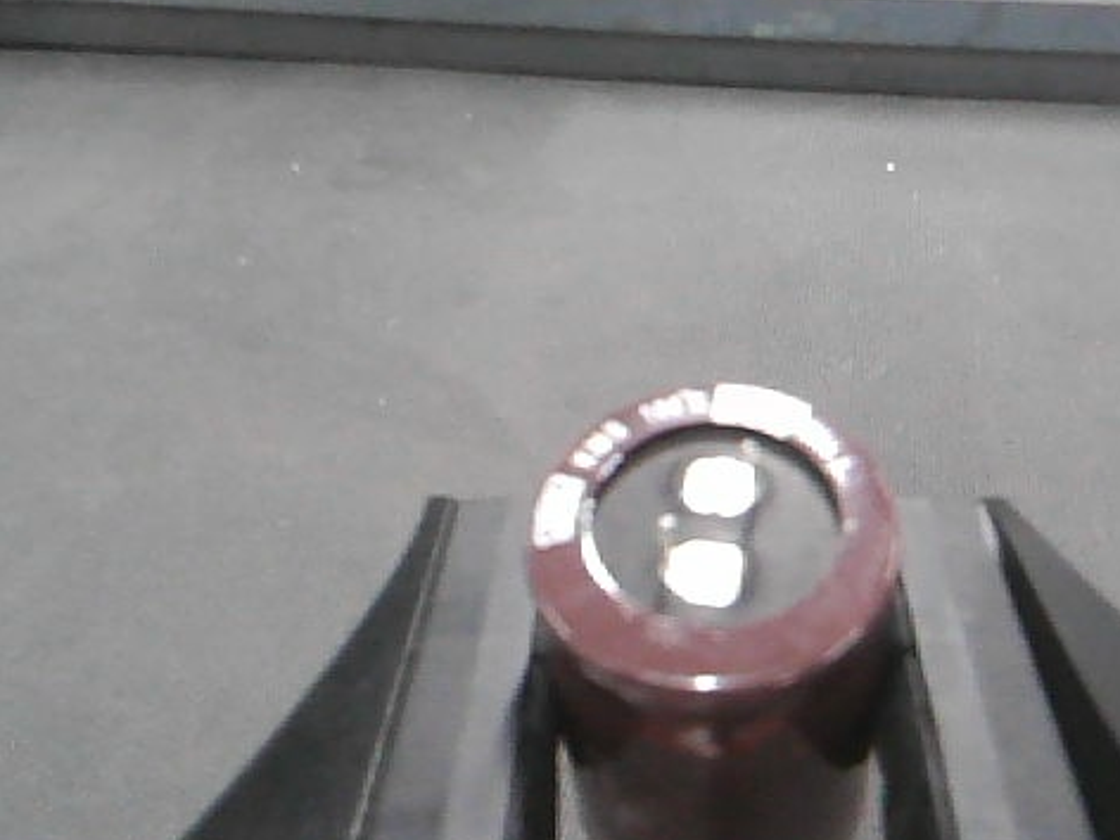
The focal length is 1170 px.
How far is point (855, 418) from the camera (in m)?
0.562
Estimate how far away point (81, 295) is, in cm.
66.9
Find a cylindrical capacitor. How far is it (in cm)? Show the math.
Position in the image: (713, 558)
Opposite edges: (546, 628), (888, 628)
Size in the image = 888 - 546 = 342 px
Physical size ≈ 2.7 cm
Depth = focal length · physical size / size in the image = 1170 · 2.7 / 342 = 9.2 cm
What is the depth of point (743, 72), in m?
0.874
